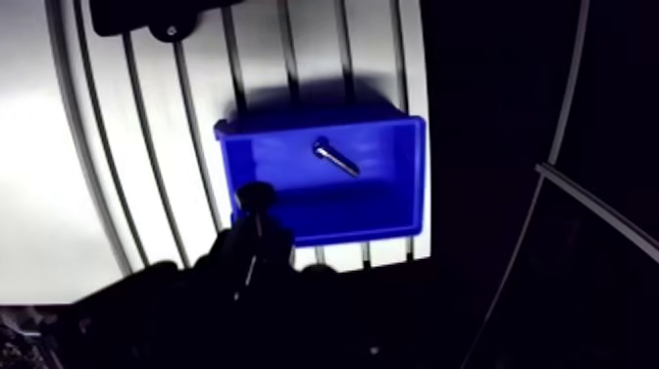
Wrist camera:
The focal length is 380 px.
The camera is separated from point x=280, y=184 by 0.37 metres.
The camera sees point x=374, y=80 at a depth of 0.33 metres.
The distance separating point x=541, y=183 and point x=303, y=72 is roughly 1.48 metres.
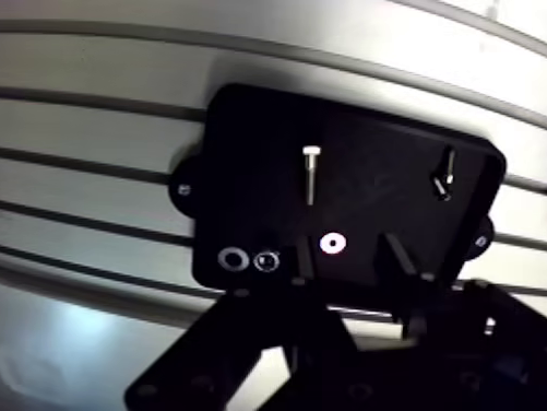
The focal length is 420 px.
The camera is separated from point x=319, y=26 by 0.23 metres.
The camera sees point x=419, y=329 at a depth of 0.12 metres.
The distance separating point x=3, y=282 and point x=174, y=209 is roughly 0.20 metres.
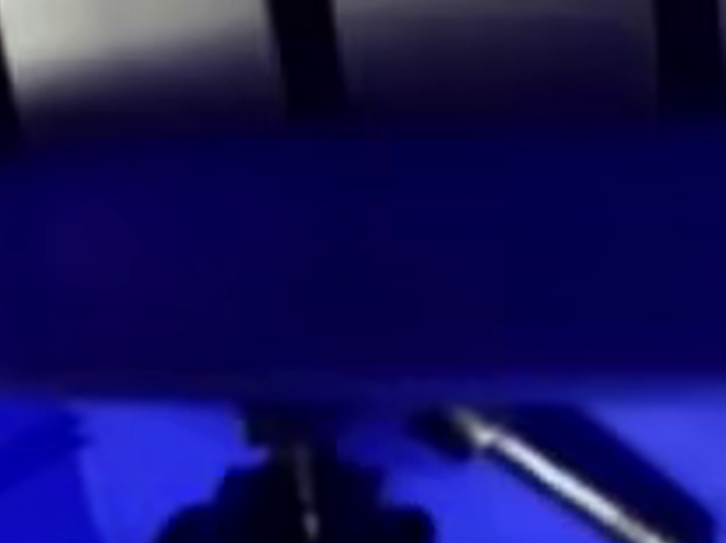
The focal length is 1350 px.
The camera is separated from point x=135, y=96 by 0.19 metres.
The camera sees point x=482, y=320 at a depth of 0.12 metres.
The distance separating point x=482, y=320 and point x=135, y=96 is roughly 0.09 metres.
